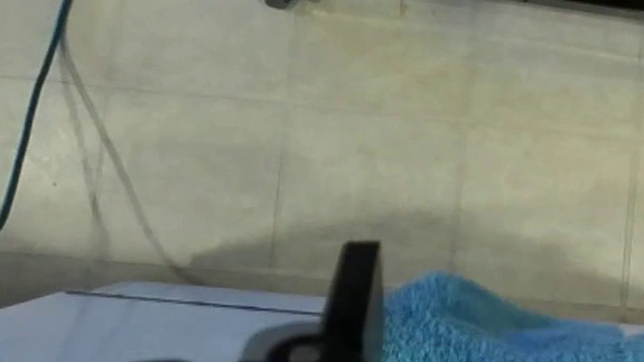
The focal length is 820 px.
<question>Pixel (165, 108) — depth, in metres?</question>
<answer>It's about 1.128 m away.</answer>
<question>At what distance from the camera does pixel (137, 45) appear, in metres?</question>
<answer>Pixel (137, 45) sits about 1.134 m away.</answer>
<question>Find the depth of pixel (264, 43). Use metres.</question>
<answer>It's 1.115 m away.</answer>
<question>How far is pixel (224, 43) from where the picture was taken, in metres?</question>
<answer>Estimated at 1.121 m.</answer>
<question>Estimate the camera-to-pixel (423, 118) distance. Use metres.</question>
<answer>It's about 1.084 m away.</answer>
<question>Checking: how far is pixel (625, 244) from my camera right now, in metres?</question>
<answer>That's 1.038 m.</answer>
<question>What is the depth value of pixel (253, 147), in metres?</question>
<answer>1.113 m.</answer>
